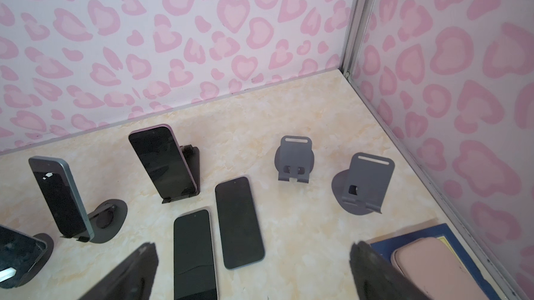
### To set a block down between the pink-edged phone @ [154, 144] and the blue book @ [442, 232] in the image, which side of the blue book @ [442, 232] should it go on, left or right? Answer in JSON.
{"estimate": "left"}

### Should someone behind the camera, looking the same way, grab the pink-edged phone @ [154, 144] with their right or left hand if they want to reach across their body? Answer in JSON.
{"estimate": "right"}

